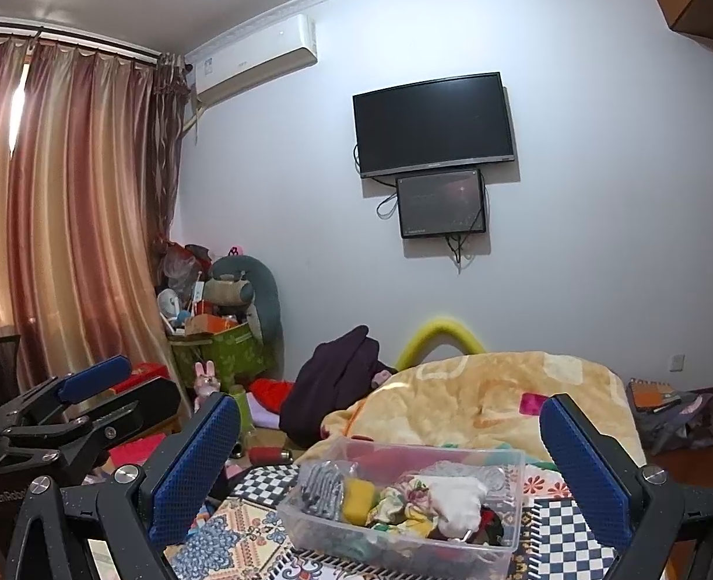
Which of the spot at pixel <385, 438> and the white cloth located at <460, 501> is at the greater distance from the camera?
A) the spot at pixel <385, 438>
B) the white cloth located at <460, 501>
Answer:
A
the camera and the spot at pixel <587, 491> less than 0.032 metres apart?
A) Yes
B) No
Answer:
B
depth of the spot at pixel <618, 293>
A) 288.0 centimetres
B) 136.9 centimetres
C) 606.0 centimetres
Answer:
B
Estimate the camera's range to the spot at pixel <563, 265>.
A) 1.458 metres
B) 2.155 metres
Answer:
A
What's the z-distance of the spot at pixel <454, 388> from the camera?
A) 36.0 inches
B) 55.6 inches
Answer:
A
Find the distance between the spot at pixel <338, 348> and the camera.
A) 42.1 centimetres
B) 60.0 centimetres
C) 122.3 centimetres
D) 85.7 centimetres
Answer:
C
